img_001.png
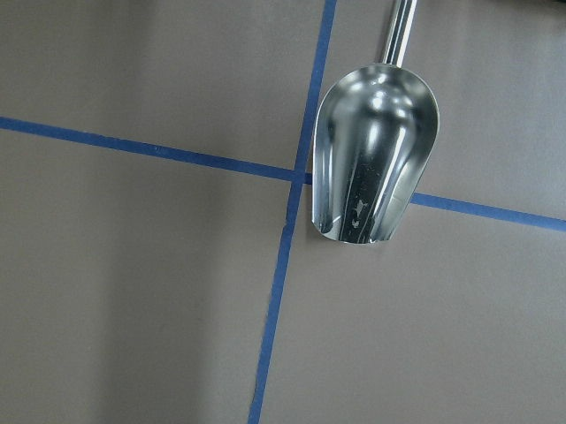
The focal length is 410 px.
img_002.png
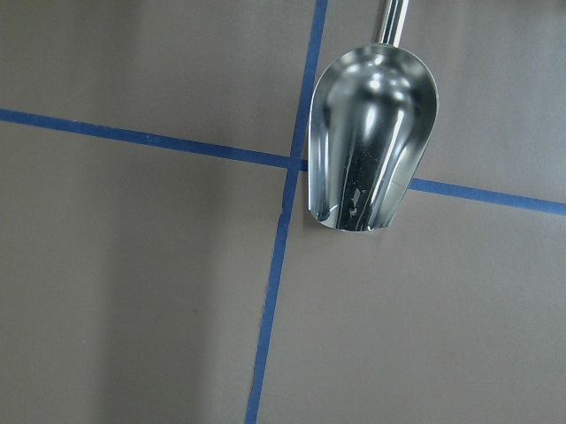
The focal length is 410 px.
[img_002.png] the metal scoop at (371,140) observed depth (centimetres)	31.8
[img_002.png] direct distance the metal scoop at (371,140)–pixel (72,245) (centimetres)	26.2
